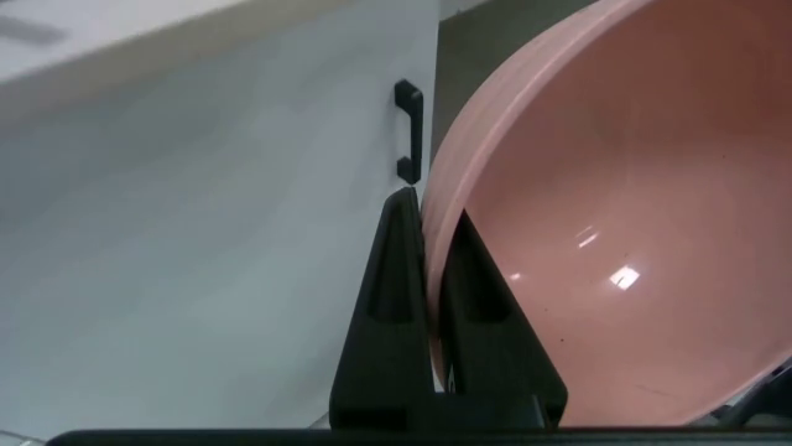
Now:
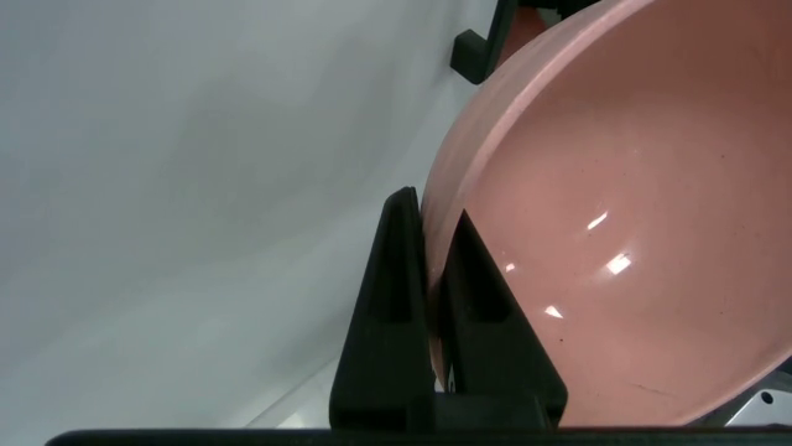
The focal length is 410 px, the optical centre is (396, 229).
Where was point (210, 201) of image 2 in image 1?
[262, 258]
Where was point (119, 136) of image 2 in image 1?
[231, 228]
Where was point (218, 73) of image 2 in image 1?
[272, 200]
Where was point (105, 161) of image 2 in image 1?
[224, 238]
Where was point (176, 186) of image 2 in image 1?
[248, 250]
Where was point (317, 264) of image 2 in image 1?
[319, 305]
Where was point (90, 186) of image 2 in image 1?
[216, 249]
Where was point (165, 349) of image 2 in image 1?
[226, 353]
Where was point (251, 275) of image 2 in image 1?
[279, 307]
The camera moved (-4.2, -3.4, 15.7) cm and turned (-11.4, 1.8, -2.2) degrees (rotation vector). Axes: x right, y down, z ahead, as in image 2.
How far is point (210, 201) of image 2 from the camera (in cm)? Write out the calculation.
Same point in image 1: (262, 258)
Lens distortion: small
Corrected for the turn = (262, 258) rotated by (11.4, -1.8, 2.2) degrees = (247, 170)
Disparity in x = 247 - 210 = 37 px
Pixels from centre = 247 - 396 = -149 px
Depth = (focal length * move right - pixels from centre * move ahead) / disparity = (410 * (-4.2) - (-149) * 15.7) / 37 = (-1722 - (-2339.3)) / 37 = 617.3 / 37 = 16.7 cm
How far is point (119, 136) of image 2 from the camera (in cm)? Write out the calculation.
Same point in image 1: (231, 228)
Lens distortion: small
Corrected for the turn = (231, 228) rotated by (11.4, -1.8, 2.2) degrees = (214, 138)
Disparity in x = 214 - 119 = 95 px
Pixels from centre = 214 - 396 = -182 px
Depth = (focal length * move right - pixels from centre * move ahead) / disparity = (410 * (-4.2) - (-182) * 15.7) / 95 = (-1722 - (-2857.4)) / 95 = 1135.4 / 95 = 12.0 cm
